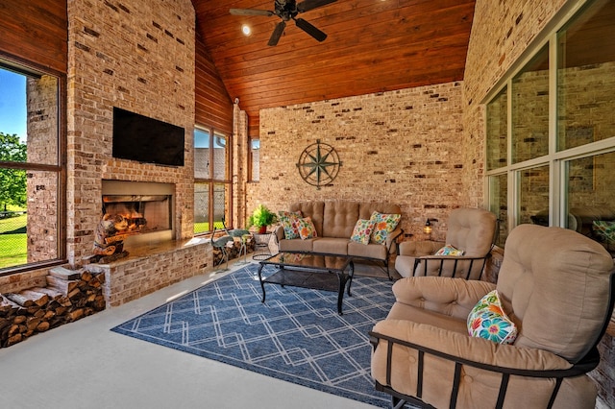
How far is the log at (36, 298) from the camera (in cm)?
262.3
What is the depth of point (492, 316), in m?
1.484
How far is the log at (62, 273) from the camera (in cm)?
292.6
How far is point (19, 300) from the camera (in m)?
2.555
